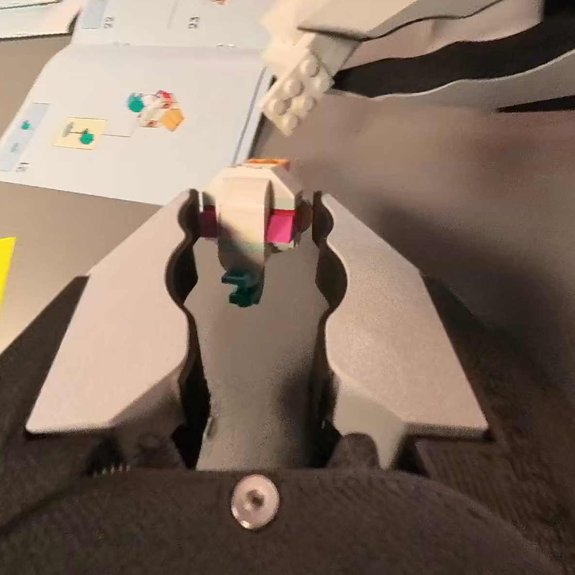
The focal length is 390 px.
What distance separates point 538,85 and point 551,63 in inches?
0.41

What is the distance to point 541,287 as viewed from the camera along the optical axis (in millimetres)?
163

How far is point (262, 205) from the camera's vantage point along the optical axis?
11.7 cm

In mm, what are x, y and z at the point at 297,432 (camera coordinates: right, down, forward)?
(3, 52, 154)

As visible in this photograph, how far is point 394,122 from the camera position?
7.93 inches

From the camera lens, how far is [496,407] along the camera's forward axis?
2.83 inches

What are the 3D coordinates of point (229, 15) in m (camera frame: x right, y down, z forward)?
(-0.040, -0.187, 0.241)

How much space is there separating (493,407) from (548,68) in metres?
0.12

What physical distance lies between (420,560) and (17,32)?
39.7cm

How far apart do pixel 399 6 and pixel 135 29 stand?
0.24 meters

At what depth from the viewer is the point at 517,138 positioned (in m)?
0.19

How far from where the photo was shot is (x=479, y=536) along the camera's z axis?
0.176 ft

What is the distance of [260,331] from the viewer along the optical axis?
170 millimetres

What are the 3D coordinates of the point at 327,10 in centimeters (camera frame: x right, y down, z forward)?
(1.2, -8.5, 10.9)

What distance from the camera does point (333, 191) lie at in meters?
0.19

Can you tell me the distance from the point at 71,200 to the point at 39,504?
0.20 metres

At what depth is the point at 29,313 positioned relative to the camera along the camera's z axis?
18.5cm
